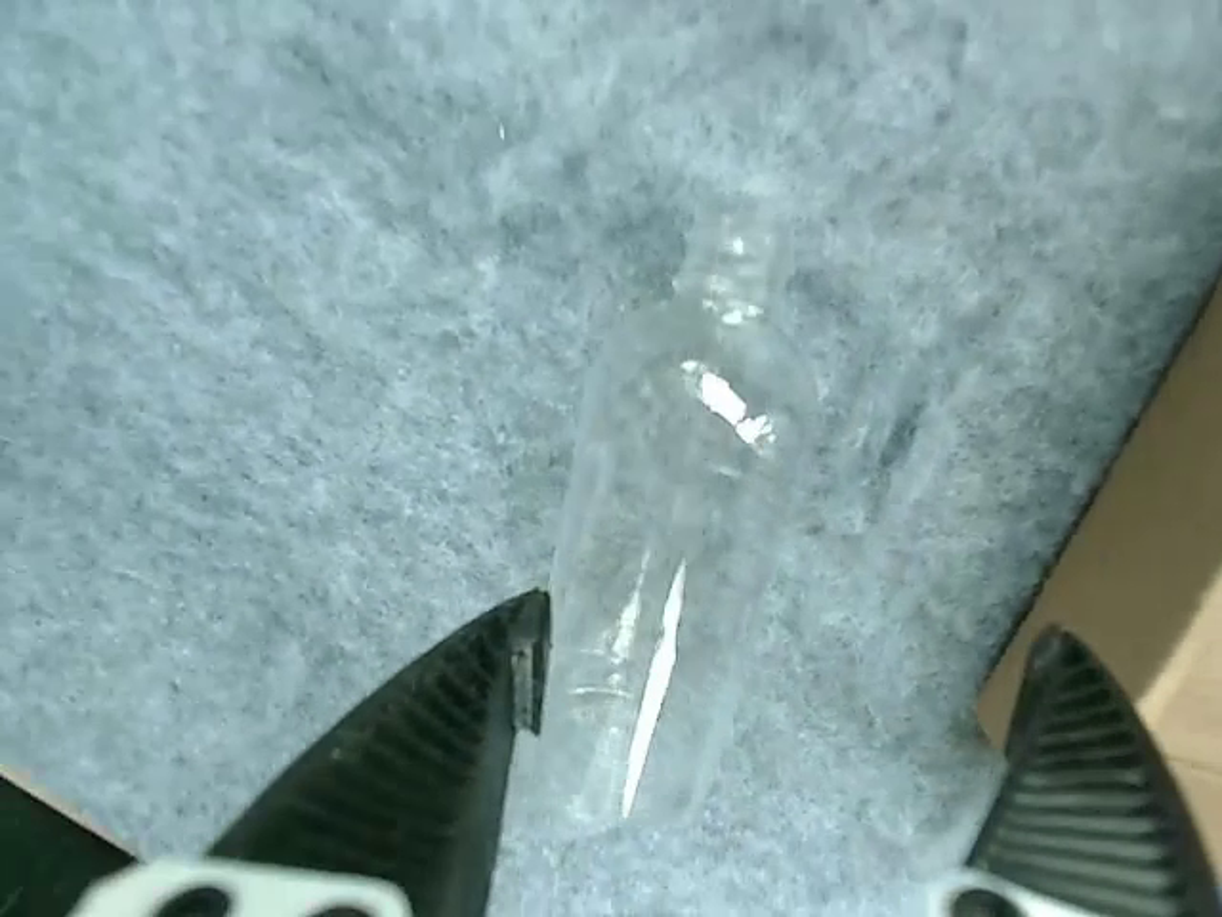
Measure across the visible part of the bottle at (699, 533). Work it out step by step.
Actual span ≈ 4.7 cm
Opposite edges: (563, 508), (773, 548)
Span in the image = sqrt((773 - 563)^2 + (548 - 508)^2) = 214 px
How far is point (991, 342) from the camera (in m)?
0.169
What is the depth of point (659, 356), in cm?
17.1
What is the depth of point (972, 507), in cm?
18.3
